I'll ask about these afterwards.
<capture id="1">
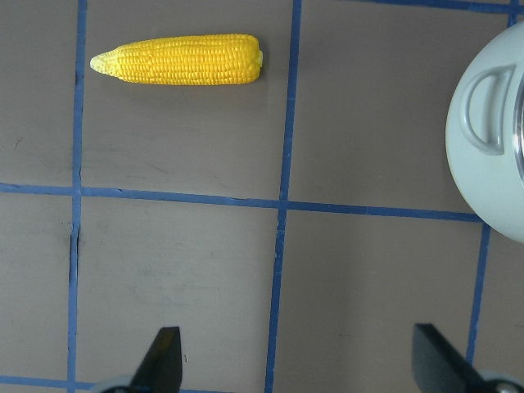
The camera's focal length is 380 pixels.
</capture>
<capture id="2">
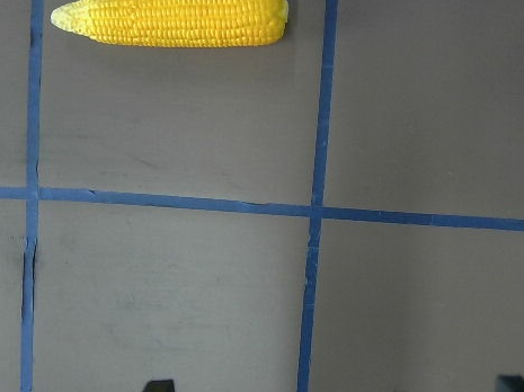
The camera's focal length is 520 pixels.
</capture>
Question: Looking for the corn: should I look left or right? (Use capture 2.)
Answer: Left.

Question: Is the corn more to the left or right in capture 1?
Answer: Left.

